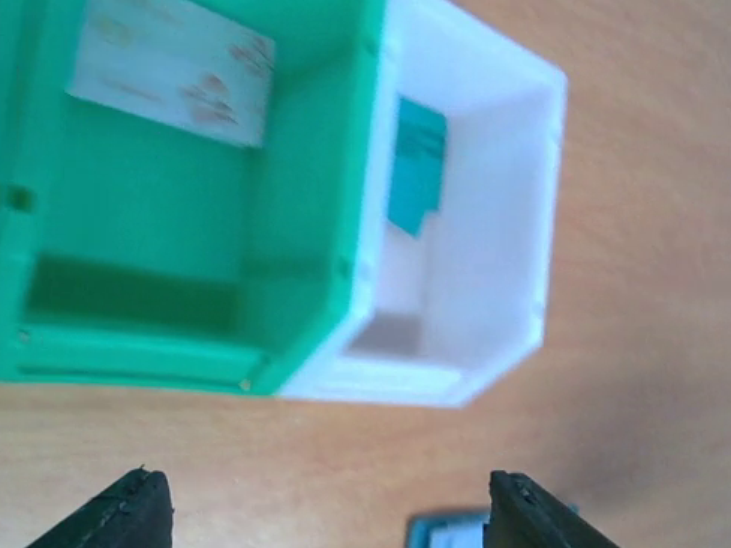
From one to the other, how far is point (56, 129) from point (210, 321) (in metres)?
0.127

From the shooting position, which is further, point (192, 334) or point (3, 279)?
point (192, 334)

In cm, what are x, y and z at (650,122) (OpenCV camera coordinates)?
(24.2, -12.9, 52.0)

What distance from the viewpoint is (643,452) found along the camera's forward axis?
511 millimetres

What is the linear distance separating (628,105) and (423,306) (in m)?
0.280

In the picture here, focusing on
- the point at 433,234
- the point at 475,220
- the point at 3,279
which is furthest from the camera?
the point at 433,234

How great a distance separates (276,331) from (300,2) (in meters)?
0.139

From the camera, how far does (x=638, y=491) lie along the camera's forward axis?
50.6 centimetres

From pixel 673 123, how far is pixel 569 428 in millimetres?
294

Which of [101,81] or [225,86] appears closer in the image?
[101,81]

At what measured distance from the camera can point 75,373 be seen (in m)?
0.199

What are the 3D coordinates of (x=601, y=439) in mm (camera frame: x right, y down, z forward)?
(186, 131, 471)

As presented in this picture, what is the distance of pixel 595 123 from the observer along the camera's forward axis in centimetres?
46.9

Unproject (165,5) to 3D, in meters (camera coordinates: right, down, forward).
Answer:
(-0.085, -0.114, 0.247)

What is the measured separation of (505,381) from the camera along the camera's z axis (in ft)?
1.314

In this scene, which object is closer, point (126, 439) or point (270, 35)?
point (126, 439)

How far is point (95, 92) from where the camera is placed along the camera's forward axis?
23.3 cm

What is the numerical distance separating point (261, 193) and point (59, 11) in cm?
12.6

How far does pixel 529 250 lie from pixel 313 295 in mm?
126

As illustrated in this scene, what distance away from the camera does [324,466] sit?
310 millimetres

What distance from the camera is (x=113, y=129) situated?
0.242 metres

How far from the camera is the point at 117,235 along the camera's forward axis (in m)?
0.244

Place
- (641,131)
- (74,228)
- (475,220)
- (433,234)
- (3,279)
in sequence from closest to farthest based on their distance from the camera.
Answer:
(3,279)
(74,228)
(475,220)
(433,234)
(641,131)
